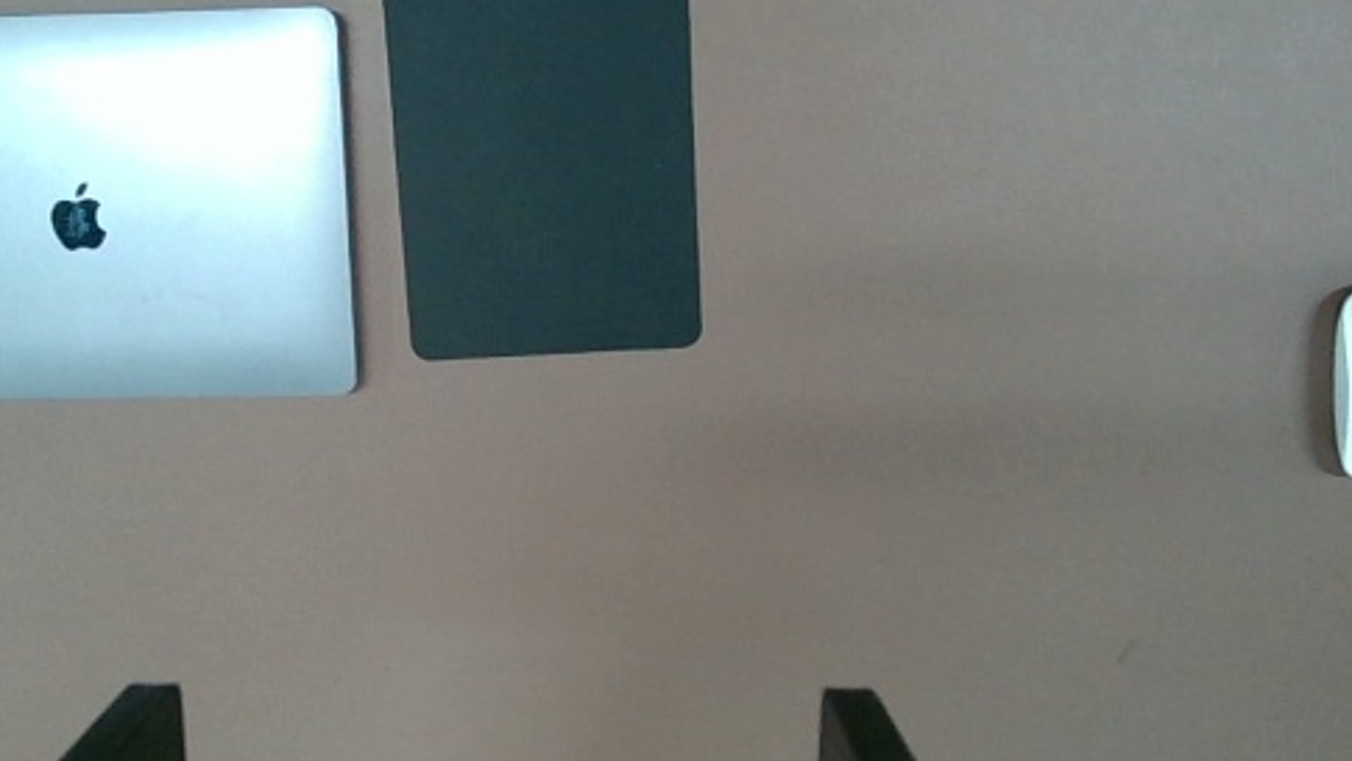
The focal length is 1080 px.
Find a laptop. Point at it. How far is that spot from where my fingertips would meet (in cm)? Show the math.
Where the fingertips would meet: at (501, 743), depth: about 16.4 cm
Laptop: at (93, 204), depth: about 59.5 cm
Ahead = object depth - fingertip depth = 59.5 - 16.4 = 43.1 cm
Right of the fingertips: about -25.3 cm
Down from the fingertips: about -13.4 cm
Distance = sqrt(ahead^2 + right^2 + down^2) = sqrt(43.1^2 + (-25.3)^2 + (-13.4)^2) = 51.7 cm
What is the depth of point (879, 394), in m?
0.61
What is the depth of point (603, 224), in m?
0.60
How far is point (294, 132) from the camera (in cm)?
58.6
